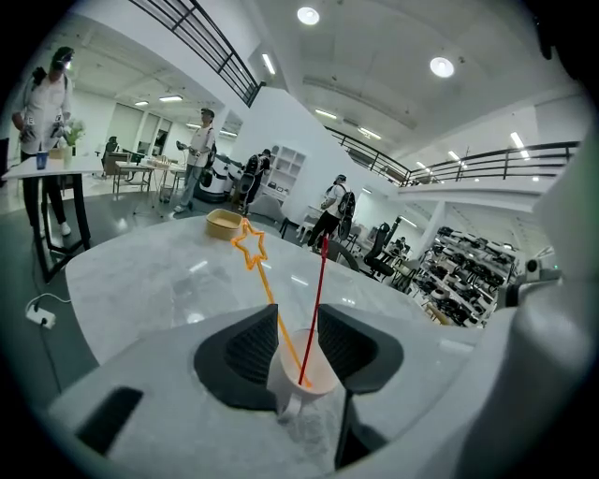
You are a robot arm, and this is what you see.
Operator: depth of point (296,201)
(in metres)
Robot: Roughly 3.61 meters
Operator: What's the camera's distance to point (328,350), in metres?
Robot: Roughly 0.08 meters
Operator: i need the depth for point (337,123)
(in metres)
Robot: Roughly 4.22 meters
